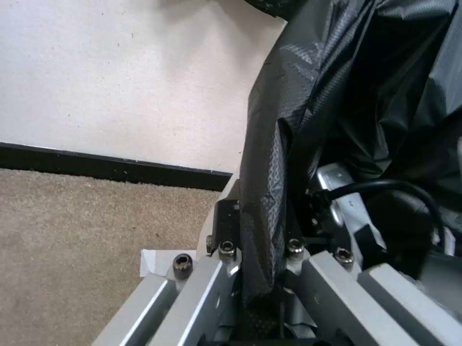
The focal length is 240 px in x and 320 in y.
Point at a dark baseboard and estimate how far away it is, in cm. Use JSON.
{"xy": [96, 163], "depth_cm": 57.0}
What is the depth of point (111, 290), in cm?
45.8
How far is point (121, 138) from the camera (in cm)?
55.1
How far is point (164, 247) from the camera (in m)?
0.547
